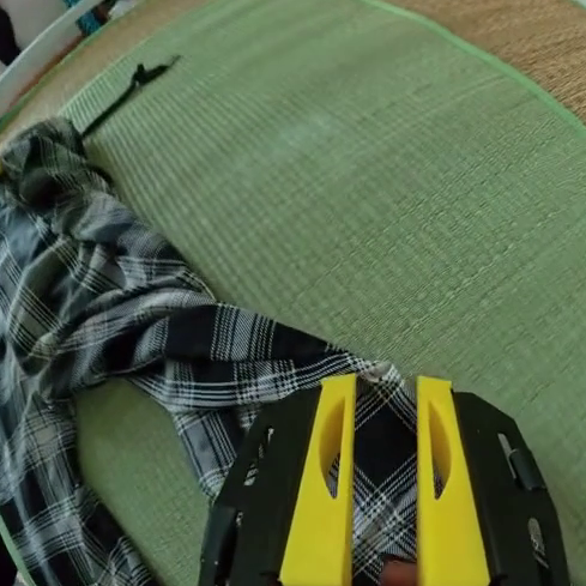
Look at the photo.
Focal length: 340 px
Is it point (x=378, y=118) or point (x=472, y=194) that's farther from the camera?
Answer: Point (x=378, y=118).
Does point (x=506, y=400) lie beyond 8 cm of the camera? Return a boolean.
Answer: True
Is point (x=402, y=267) at less than 30 cm from the camera? Return a boolean.
Answer: True
Which one is closer up, point (x=85, y=369) or point (x=561, y=254)?
Answer: Point (x=561, y=254).
Tell me how far into the scene point (x=420, y=362) sits, measured from the camera.
Answer: 18.5 cm.
